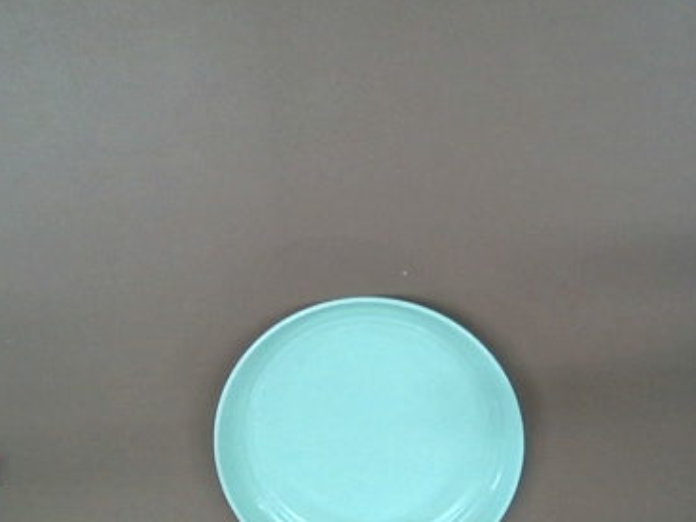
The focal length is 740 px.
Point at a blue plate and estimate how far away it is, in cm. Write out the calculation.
Position in the image: (370, 433)
Opposite edges: (215, 442), (522, 442)
Size in the image = 522 - 215 = 307 px
Real size: about 20.2 cm
Distance = focal length * real size / size in the image = 740 * 20.2 / 307 = 48.7 cm
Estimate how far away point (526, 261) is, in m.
0.462
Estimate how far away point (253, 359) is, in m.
0.473
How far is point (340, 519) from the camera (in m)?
0.505
